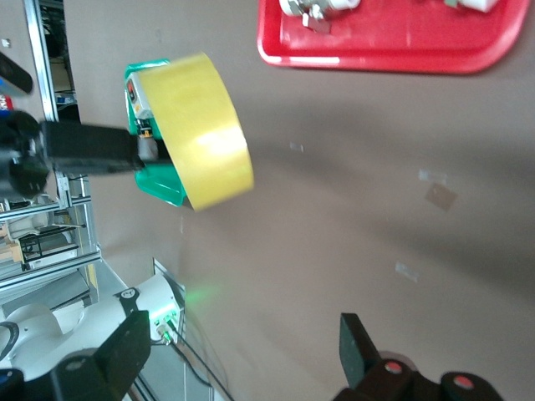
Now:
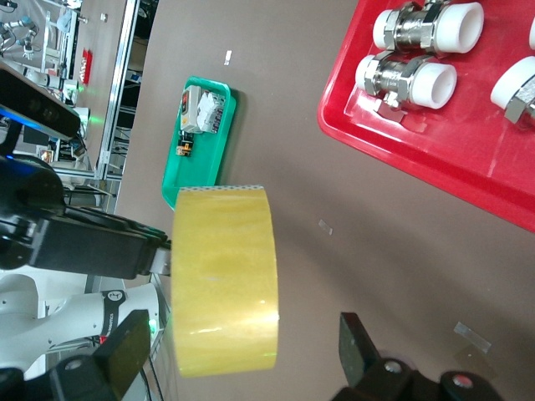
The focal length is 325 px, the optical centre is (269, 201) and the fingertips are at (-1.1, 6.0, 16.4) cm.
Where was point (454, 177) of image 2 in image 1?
[382, 57]
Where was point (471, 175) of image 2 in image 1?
[395, 51]
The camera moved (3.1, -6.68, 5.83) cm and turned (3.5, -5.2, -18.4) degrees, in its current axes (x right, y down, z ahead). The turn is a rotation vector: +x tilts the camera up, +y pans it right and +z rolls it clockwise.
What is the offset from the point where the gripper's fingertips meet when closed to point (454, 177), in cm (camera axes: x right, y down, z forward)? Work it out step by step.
Match in image 1: (382, 57)
Lens distortion: small
With the camera's turn undone = (382, 57) rotated by (-3.5, 5.2, 18.4) degrees = (451, 122)
Shift in y = 122 − 177 = -55 px
Pixels from centre = 122 − 201 = -79 px
Depth = (focal length × move down − pixels from centre × move ahead) ÷ shift = (325 × (-6.68) − (-79) × 5.83) ÷ (-55) = (-2171 − (-460.57)) ÷ (-55) = -1710.43 ÷ (-55) = 31.1 cm
Right of the camera ≈ 17.9 cm
Down from the camera ≈ -2.4 cm
Offset = (right, down, depth) − fingertips = (17.9, -2.4, 31.1) − (-1.1, 6.0, 16.4) = (19.0, -8.4, 14.7) cm
Between the fingers? no
